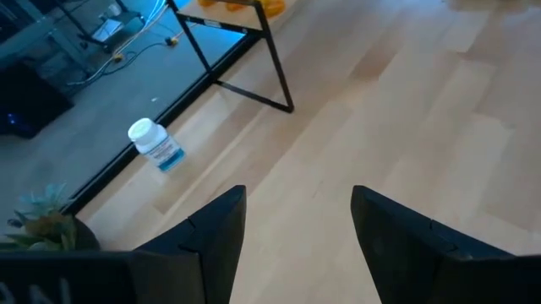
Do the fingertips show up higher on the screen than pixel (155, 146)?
No.
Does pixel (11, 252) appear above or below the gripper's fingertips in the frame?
In the frame, pixel (11, 252) is below the gripper's fingertips.
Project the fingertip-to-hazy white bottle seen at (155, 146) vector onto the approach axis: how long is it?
That'd be 0.292 m.
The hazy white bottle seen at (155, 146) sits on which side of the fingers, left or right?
Left, no doubt.
